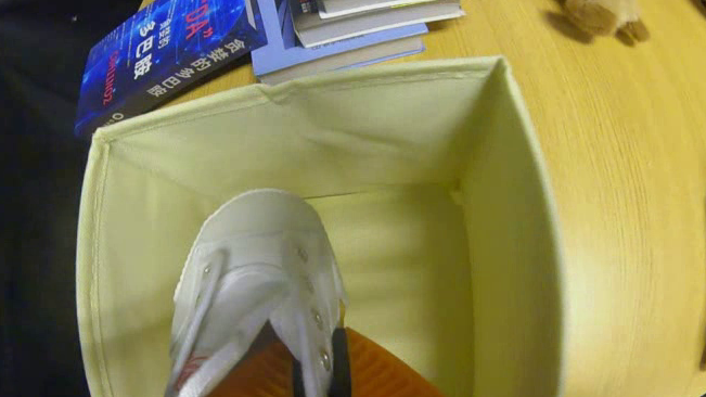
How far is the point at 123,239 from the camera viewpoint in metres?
0.150

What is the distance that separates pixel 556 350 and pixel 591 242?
20.8 cm

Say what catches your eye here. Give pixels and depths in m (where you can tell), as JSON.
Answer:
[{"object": "open storage box", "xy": [523, 221], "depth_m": 0.135}, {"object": "white shoe", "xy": [252, 276]}]

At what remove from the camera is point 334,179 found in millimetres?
243

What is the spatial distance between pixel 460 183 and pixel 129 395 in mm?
263

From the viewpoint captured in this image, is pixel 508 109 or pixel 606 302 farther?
pixel 606 302

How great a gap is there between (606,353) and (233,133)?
355 mm

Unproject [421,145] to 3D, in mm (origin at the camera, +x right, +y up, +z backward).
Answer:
(39, 34, -197)

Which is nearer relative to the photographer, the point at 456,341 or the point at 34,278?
the point at 456,341

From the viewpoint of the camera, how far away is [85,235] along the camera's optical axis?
0.127 m

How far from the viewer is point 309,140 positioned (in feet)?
0.594

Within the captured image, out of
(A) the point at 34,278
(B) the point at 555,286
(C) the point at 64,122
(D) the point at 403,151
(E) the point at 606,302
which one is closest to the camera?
(B) the point at 555,286

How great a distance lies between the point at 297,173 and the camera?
0.225 m

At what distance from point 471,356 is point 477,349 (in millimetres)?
16

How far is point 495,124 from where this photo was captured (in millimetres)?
149

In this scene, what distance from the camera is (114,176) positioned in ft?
0.485

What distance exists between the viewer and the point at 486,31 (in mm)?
317

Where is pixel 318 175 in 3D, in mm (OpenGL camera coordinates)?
(-23, 18, -233)
